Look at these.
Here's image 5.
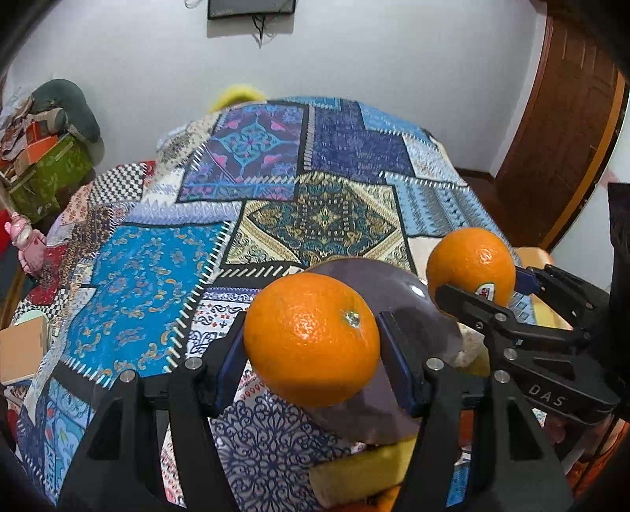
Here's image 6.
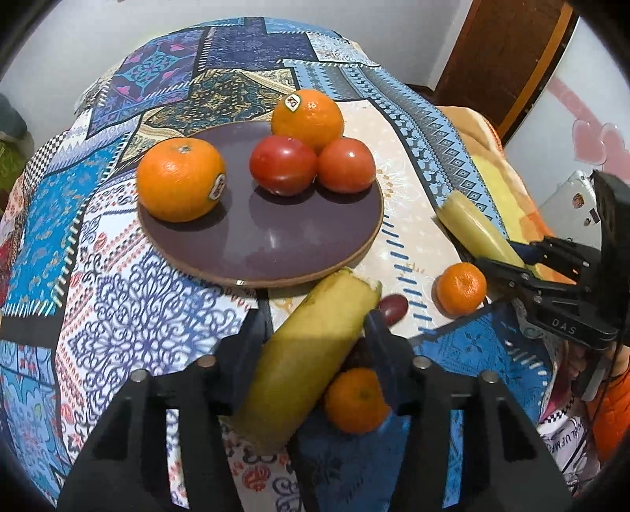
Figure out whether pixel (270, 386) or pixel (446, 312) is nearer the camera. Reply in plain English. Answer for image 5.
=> Pretty sure it's pixel (270, 386).
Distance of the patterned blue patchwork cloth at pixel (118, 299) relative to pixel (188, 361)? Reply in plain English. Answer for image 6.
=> Roughly 7.4 centimetres in a straight line.
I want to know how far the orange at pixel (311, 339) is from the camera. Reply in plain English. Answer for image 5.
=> Looks like 8.5 centimetres.
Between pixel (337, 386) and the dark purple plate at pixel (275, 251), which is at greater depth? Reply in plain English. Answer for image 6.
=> It would be the dark purple plate at pixel (275, 251).
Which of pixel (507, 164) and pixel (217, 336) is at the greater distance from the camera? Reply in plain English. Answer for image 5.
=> I'd go with pixel (507, 164).
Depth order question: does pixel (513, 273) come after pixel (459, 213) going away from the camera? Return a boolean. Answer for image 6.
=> False
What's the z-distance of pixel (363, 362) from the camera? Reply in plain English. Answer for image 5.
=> That's 8.9 centimetres.
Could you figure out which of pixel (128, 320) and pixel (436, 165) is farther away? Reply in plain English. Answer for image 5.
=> The farther one is pixel (436, 165).
